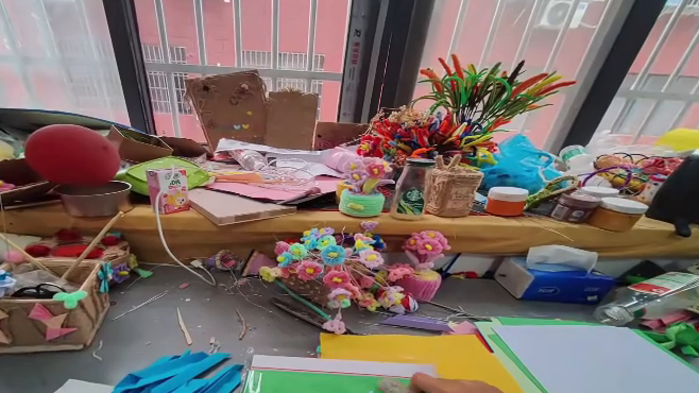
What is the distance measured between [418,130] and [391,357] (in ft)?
2.197

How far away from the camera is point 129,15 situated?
93.2 cm

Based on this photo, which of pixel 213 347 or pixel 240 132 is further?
pixel 240 132

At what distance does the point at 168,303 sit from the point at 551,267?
0.613 m

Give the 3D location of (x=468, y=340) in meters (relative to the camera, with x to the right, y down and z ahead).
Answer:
(0.154, 0.248, 0.418)

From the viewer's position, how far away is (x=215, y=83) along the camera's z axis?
3.308ft

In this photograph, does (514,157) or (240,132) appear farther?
(240,132)

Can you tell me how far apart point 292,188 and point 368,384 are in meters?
0.463

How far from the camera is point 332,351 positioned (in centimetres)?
36.4

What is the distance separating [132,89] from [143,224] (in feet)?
2.363

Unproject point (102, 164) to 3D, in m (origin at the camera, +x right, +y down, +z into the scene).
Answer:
(-0.360, -0.063, 0.469)

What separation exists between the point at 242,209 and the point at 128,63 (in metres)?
0.804

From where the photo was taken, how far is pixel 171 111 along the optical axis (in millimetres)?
1101

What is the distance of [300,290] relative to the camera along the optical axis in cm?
49.8

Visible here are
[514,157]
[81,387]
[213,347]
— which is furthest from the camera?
[514,157]

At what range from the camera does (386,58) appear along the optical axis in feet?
3.468

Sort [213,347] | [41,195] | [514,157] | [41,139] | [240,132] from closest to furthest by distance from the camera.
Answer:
[213,347]
[41,139]
[41,195]
[514,157]
[240,132]

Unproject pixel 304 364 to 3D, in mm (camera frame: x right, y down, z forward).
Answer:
(-50, 251, 339)

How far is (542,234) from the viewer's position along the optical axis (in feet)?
1.901

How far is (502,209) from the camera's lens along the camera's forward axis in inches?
24.89

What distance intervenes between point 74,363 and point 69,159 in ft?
1.160

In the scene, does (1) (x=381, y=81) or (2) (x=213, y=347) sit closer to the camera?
(2) (x=213, y=347)

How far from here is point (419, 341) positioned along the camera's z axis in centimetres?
40.2
